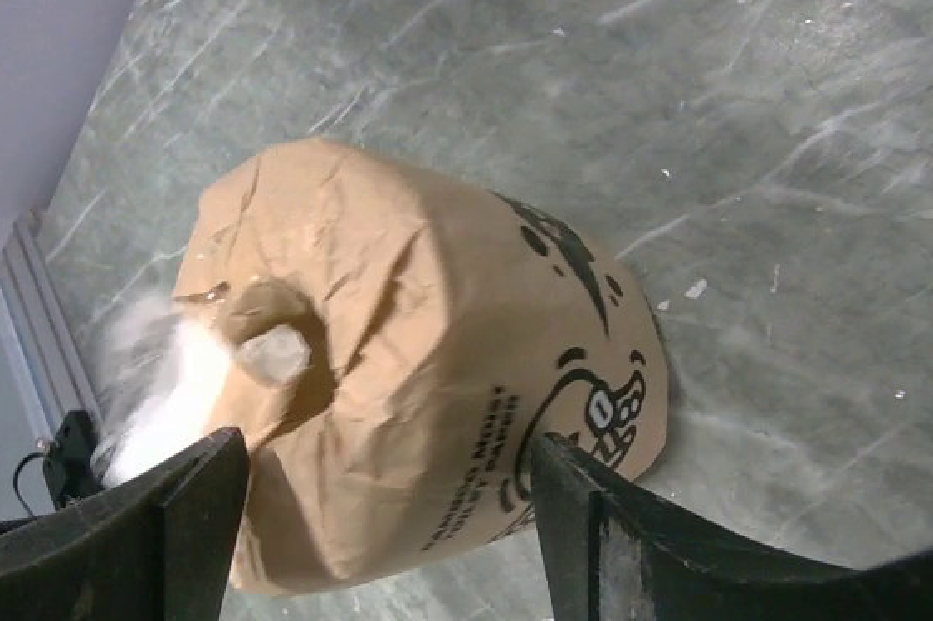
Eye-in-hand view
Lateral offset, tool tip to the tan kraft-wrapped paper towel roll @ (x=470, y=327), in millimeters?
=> My estimate is 13 millimeters to the right.
